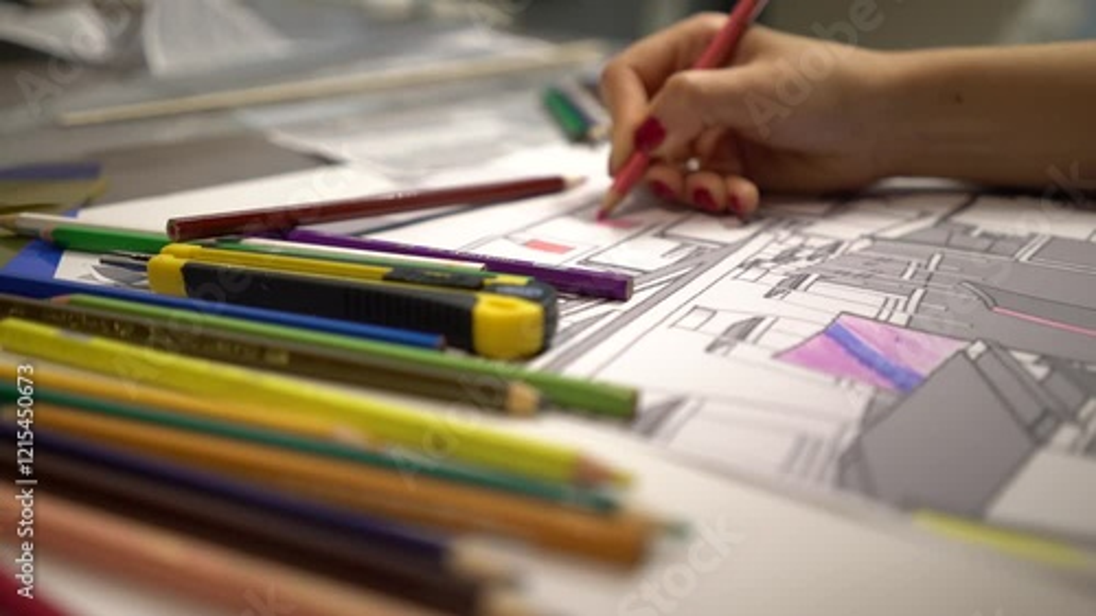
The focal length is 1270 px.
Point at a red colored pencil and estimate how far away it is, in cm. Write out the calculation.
Position in the image: (360, 207)
Edges: (167, 233), (579, 180)
Apparent size = sqrt((579 - 167)^2 + (233 - 180)^2) = 415 px
Real size: about 16.7 cm
Distance from the camera = focal length * real size / apparent size = 1270 * 16.7 / 415 = 51.1 cm
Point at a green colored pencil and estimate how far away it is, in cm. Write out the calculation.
Position in the image: (402, 354)
Edges: (73, 297), (638, 397)
Apparent size = sqrt((638 - 73)^2 + (397 - 297)^2) = 574 px
Real size: about 17.1 cm
Distance from the camera = focal length * real size / apparent size = 1270 * 17.1 / 574 = 37.8 cm
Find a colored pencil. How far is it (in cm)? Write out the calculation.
Position in the image: (373, 487)
Edges: (36, 417), (645, 549)
Apparent size = sqrt((645 - 36)^2 + (549 - 417)^2) = 623 px
Real size: about 15.8 cm
Distance from the camera = focal length * real size / apparent size = 1270 * 15.8 / 623 = 32.2 cm
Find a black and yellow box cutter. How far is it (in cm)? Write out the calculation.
Position in the image: (371, 297)
Edges: (117, 261), (555, 323)
Apparent size = sqrt((555 - 117)^2 + (323 - 261)^2) = 442 px
Real size: about 14.7 cm
Distance from the camera = focal length * real size / apparent size = 1270 * 14.7 / 442 = 42.2 cm
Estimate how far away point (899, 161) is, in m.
0.627
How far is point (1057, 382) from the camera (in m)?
0.410
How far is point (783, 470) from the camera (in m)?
0.364
